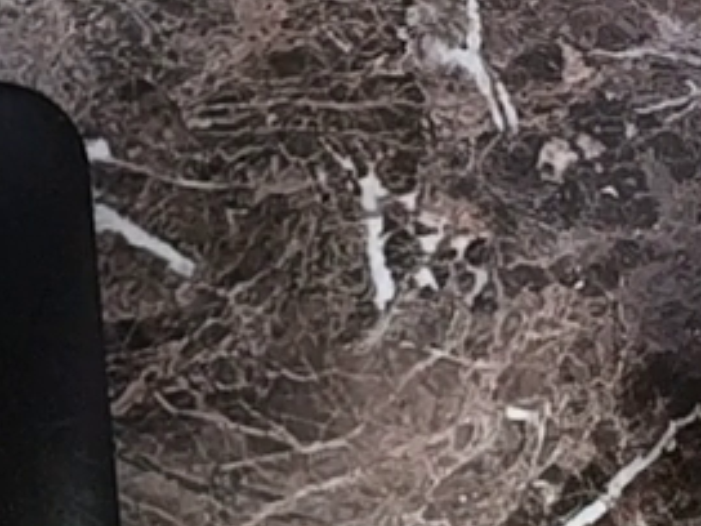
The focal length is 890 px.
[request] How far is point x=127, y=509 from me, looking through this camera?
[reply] I'd say 213 millimetres.
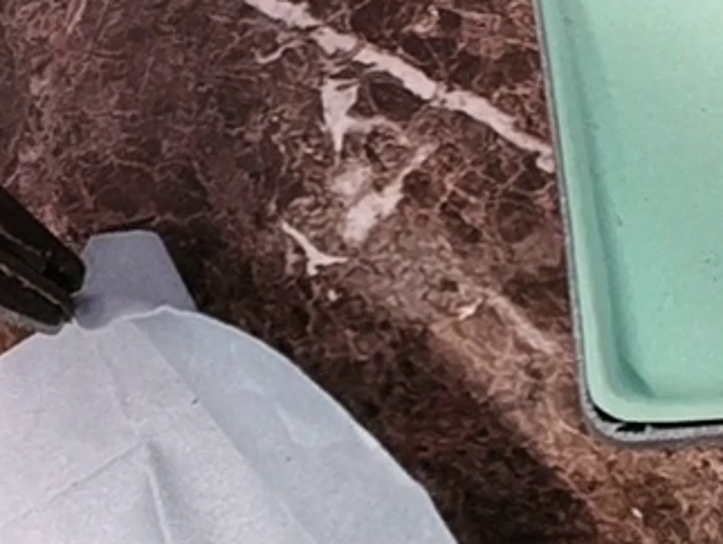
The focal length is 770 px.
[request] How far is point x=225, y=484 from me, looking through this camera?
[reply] I'd say 145 millimetres.
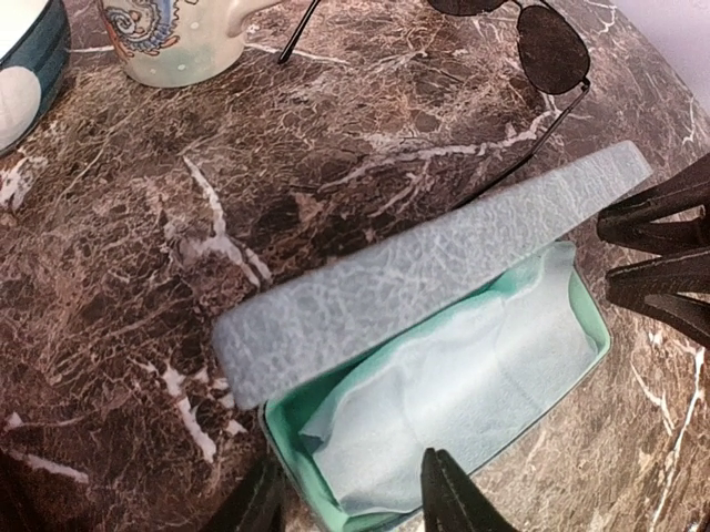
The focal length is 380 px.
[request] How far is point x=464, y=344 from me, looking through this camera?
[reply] I'd say 136 millimetres.
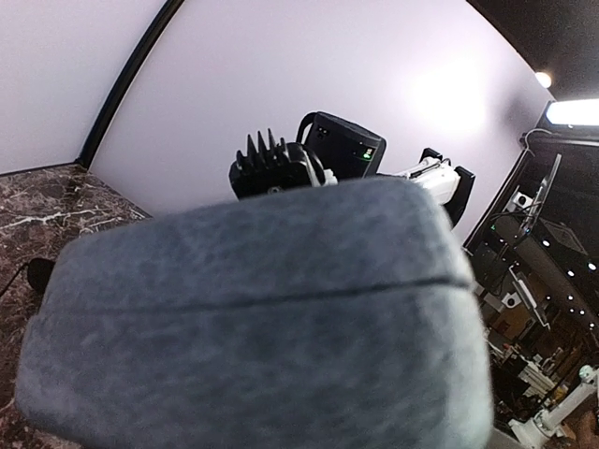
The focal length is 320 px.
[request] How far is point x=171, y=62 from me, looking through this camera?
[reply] I'd say 705 millimetres.
